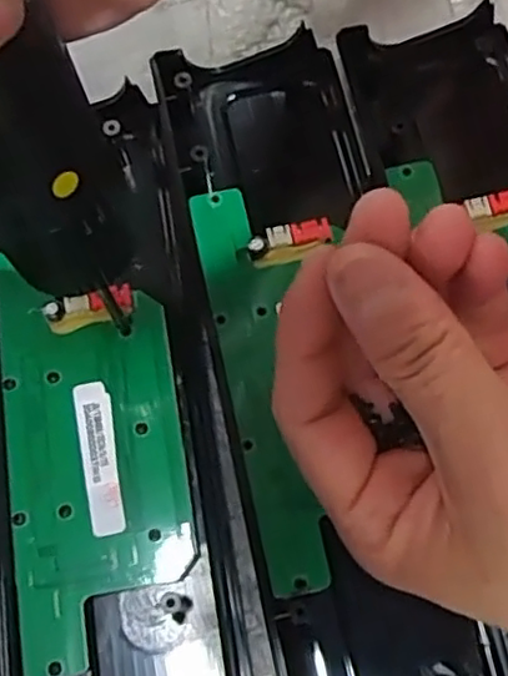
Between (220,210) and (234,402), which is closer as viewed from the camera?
(234,402)

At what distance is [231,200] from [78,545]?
0.128m

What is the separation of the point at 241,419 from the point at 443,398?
10.5 centimetres

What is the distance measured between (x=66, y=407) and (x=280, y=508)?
3.00 inches

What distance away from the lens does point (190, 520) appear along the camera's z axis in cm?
23.0

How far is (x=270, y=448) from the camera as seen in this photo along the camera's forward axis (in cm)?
23.6

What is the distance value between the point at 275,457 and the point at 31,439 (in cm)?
7.8

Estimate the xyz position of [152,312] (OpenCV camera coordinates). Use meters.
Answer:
(-0.034, -0.008, 0.254)

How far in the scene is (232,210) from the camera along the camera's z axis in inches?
10.48

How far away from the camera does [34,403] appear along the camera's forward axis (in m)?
0.243

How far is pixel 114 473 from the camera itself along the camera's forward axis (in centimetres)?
23.4

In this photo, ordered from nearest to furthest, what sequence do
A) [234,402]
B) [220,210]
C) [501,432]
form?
[501,432] < [234,402] < [220,210]

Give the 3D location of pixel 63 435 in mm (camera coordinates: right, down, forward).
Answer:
(-61, 32, 239)

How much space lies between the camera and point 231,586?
0.751 feet

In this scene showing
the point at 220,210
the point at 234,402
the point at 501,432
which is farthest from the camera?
the point at 220,210

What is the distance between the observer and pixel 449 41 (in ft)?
0.960

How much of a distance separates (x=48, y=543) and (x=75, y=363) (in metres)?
0.058

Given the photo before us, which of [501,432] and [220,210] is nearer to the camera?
[501,432]

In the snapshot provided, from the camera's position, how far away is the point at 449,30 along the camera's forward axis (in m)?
0.291

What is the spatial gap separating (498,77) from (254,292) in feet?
0.439

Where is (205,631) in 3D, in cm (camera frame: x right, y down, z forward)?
(-1.5, 9.1, 22.4)

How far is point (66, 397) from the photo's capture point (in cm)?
24.3
